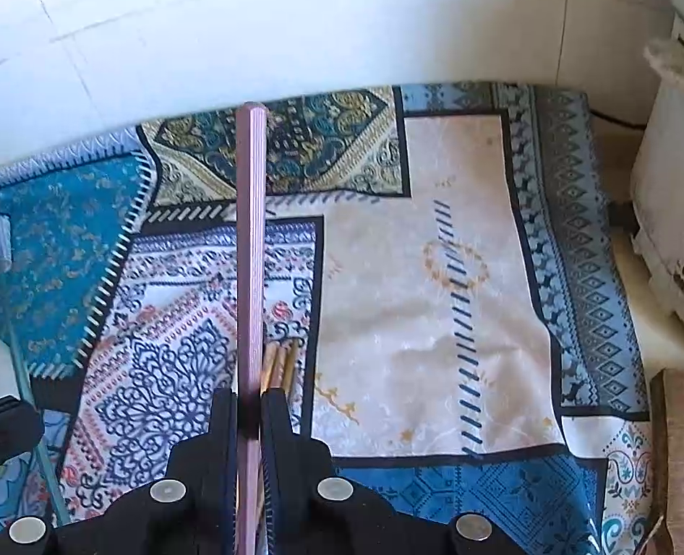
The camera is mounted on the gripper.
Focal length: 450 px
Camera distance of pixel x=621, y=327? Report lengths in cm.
28.9

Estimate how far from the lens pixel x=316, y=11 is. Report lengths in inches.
12.1

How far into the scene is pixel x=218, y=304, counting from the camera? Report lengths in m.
0.320

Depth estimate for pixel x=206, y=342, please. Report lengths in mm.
302

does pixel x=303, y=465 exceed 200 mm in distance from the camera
No

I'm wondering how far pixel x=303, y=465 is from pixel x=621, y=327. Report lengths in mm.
301

